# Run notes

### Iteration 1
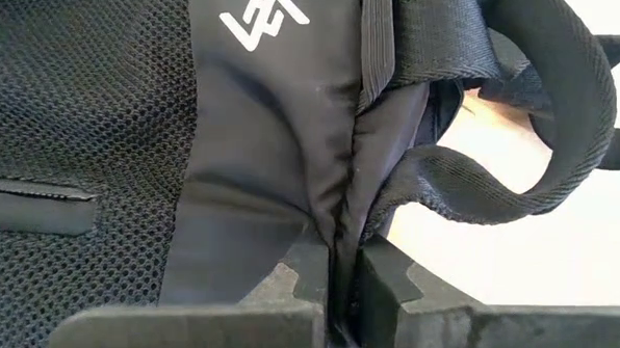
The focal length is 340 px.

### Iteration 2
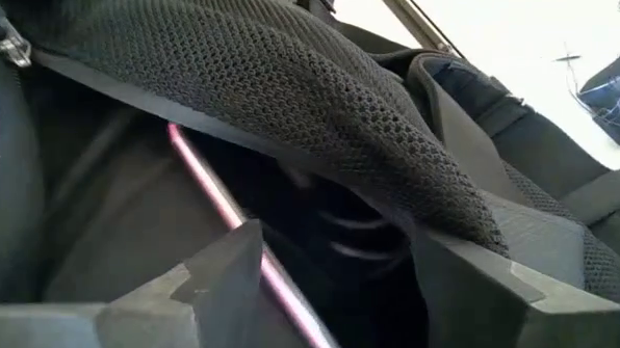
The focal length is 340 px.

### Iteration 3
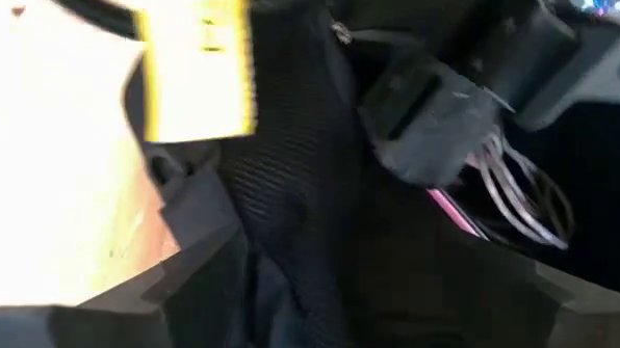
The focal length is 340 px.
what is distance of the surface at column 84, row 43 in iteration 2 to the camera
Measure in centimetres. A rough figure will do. Somewhere near 10 cm.

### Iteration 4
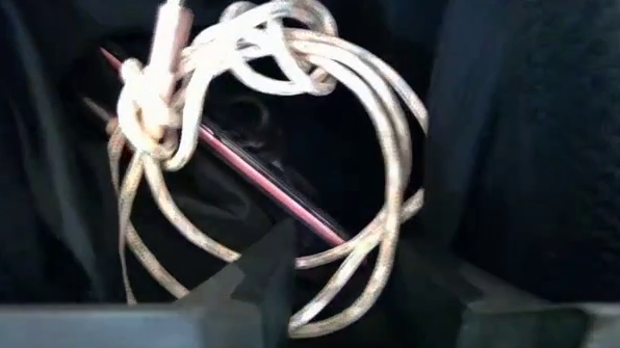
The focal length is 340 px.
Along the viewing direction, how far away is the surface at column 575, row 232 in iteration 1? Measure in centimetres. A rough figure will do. Roughly 20 cm.

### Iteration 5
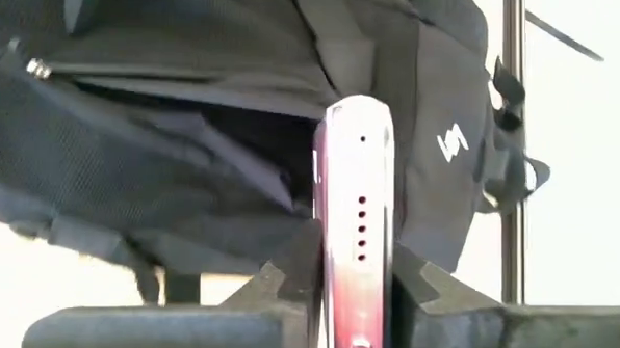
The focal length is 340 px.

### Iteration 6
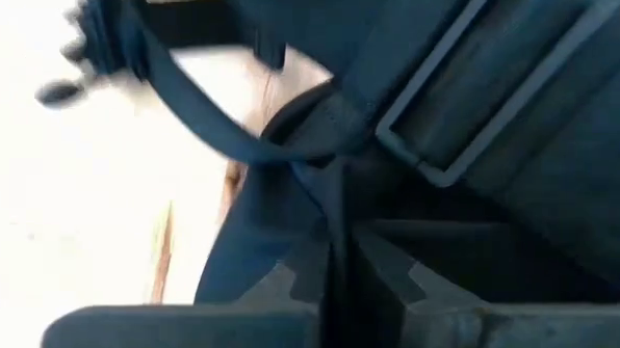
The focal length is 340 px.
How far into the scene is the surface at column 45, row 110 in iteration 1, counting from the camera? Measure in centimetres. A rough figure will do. Estimated at 14 cm.
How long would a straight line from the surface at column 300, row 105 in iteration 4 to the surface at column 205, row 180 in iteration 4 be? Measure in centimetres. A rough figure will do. I get 4 cm.
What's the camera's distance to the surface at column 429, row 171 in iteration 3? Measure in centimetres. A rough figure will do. That's 11 cm.
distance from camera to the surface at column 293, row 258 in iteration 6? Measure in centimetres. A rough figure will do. Around 8 cm.
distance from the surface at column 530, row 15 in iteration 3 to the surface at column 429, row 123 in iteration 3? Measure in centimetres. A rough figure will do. Straight line: 4 cm.
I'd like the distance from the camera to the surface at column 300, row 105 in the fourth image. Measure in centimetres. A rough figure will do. That's 11 cm.
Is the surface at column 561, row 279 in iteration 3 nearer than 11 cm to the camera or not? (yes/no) Yes
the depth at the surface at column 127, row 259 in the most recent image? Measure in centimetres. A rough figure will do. It's 16 cm away.
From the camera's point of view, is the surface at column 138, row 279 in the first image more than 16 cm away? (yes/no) No
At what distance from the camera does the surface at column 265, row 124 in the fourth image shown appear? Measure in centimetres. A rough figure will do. Roughly 12 cm.
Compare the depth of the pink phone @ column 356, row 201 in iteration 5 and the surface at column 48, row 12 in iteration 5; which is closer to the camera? The pink phone @ column 356, row 201 in iteration 5 is closer.
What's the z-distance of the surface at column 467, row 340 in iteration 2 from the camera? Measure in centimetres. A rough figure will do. 8 cm.
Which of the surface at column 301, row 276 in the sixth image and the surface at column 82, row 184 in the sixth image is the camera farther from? The surface at column 82, row 184 in the sixth image is more distant.
